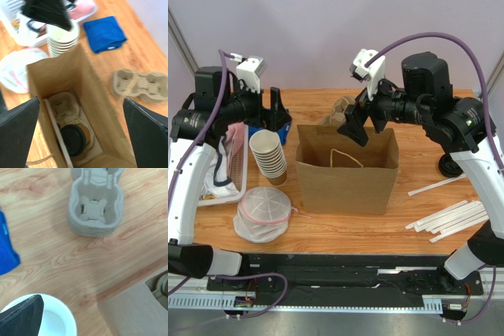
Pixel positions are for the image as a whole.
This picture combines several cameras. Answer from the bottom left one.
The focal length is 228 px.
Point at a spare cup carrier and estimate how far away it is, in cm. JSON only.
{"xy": [96, 189], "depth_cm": 45.6}
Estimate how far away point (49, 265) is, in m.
0.484
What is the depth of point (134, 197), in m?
0.557
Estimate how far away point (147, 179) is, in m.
0.574
